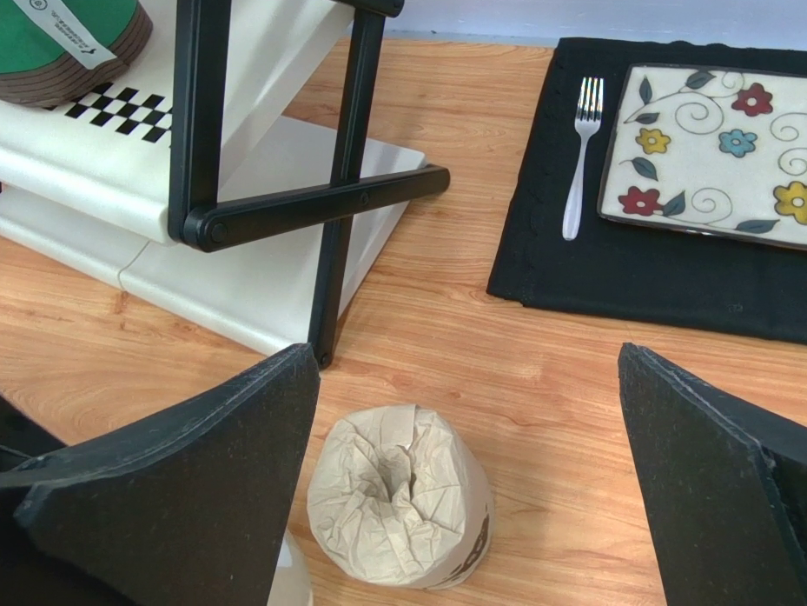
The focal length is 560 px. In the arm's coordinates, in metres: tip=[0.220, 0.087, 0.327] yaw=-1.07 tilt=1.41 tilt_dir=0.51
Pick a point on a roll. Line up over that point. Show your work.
Roll: pixel (400, 487)
Spot straight below the gripper: (521, 524)
Gap right in the image ≈ -0.069 m
Gap up in the image ≈ 0.009 m
Image right, in the arm's axes = (cos(yaw), sin(yaw)) = (cos(-1.07), sin(-1.07)) = (0.480, -0.877)
Image up, in the arm's axes = (-sin(yaw), cos(yaw)) = (0.877, 0.480)
Move = gap right * image right + gap up * image up = -0.069 * (0.480, -0.877) + 0.009 * (0.877, 0.480) = (-0.025, 0.065) m
New position = tip + move = (0.220, 0.087) + (-0.025, 0.065) = (0.195, 0.152) m
Distance to move = sqrt((-0.025)^2 + 0.065^2) = 0.070 m
Lined up already (within 0.02 m)? 0.070 >= 0.02, so no
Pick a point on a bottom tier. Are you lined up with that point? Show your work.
Bottom tier: pixel (237, 289)
Spot straight below the gripper: (521, 524)
Gap right in the image ≈ -0.256 m
Gap up in the image ≈ 0.209 m
Image right, in the arm's axes = (cos(yaw), sin(yaw)) = (cos(-1.07), sin(-1.07)) = (0.480, -0.877)
Image up, in the arm's axes = (-sin(yaw), cos(yaw)) = (0.877, 0.480)
Move = gap right * image right + gap up * image up = -0.256 * (0.480, -0.877) + 0.209 * (0.877, 0.480) = (0.060, 0.325) m
New position = tip + move = (0.220, 0.087) + (0.060, 0.325) = (0.280, 0.412) m
Distance to move = sqrt(0.060^2 + 0.325^2) = 0.330 m
Lined up (within 0.02 m)? 0.330 >= 0.02, so no
